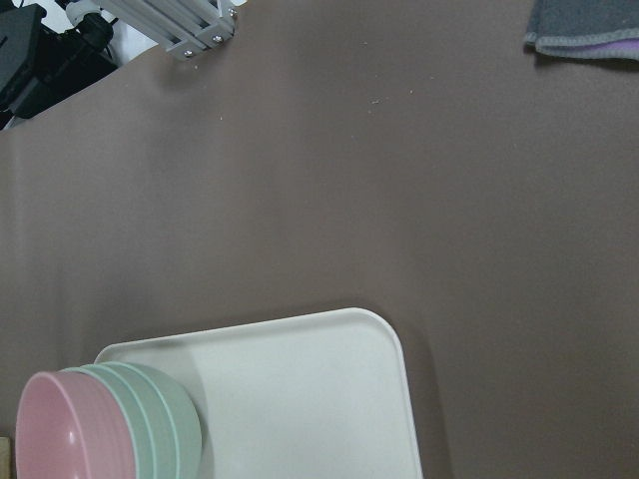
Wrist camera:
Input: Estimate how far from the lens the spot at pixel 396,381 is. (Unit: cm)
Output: 31.9
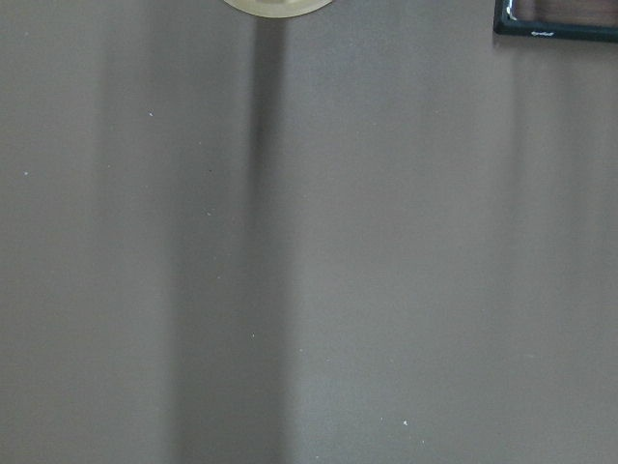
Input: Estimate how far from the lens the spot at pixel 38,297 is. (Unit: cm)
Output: 36.6
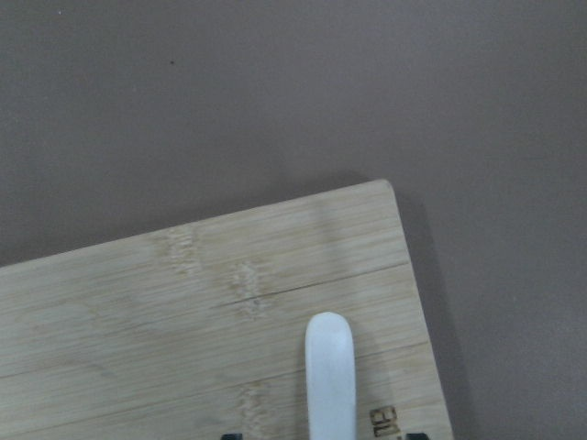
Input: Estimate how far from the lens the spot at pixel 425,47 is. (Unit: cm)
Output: 18.3
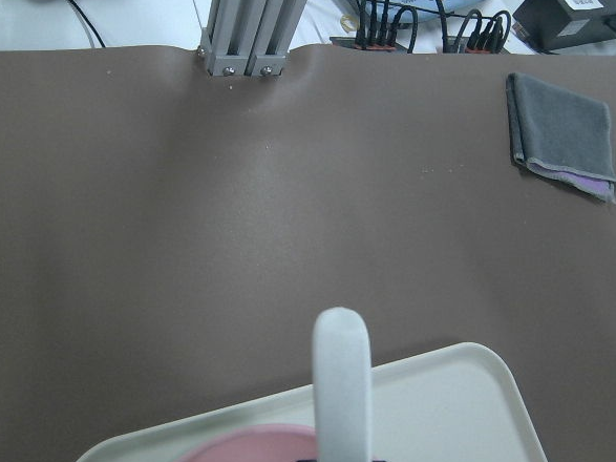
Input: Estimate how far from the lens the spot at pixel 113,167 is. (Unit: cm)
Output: 34.4
